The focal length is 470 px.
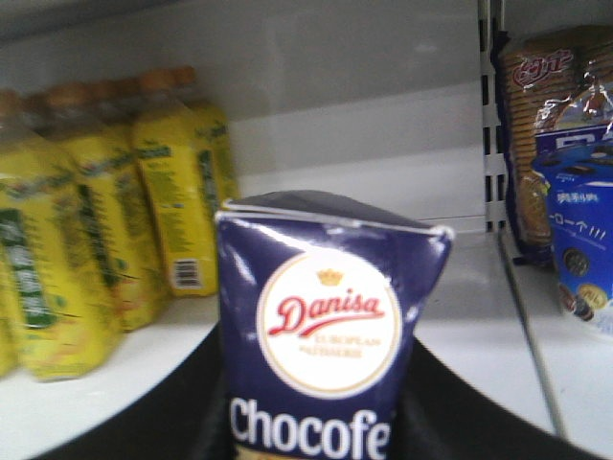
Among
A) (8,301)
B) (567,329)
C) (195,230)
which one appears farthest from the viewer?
(195,230)

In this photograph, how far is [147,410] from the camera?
0.225ft

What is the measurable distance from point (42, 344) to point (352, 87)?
355 mm

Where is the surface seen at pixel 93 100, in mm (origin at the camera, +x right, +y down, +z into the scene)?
(-188, -104, 416)

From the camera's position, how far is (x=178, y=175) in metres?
0.422

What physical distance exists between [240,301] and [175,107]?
1.312 ft

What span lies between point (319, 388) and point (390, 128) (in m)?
0.435

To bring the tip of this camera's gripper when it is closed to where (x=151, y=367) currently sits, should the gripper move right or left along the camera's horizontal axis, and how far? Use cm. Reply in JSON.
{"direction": "left", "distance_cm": 11.9}

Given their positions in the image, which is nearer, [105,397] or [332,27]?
[105,397]

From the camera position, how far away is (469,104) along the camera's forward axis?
0.458 metres

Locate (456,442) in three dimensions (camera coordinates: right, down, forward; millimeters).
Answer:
(19, 29, 61)

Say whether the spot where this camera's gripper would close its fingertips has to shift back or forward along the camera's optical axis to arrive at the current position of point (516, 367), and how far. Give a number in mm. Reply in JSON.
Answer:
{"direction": "forward", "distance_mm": 173}

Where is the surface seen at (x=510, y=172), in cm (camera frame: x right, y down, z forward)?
(17.5, -4.0, 41.0)

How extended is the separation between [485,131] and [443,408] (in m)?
0.440

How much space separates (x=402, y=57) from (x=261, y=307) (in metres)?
0.435

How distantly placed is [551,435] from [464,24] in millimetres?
440

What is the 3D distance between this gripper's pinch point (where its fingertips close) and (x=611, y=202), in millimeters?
219

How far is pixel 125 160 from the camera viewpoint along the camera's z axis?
1.328ft

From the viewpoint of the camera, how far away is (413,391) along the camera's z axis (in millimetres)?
75

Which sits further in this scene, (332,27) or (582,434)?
(332,27)

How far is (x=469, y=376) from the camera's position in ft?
0.965

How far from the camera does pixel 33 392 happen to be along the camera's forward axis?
362 mm

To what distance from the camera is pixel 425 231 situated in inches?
3.07

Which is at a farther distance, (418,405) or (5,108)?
(5,108)

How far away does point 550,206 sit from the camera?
296 millimetres

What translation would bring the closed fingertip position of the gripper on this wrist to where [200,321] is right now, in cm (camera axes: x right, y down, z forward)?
(-9.5, 6.2, 30.1)

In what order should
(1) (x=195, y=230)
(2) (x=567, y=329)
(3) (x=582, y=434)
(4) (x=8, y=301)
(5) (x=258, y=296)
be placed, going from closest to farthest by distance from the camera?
1. (5) (x=258, y=296)
2. (3) (x=582, y=434)
3. (2) (x=567, y=329)
4. (4) (x=8, y=301)
5. (1) (x=195, y=230)
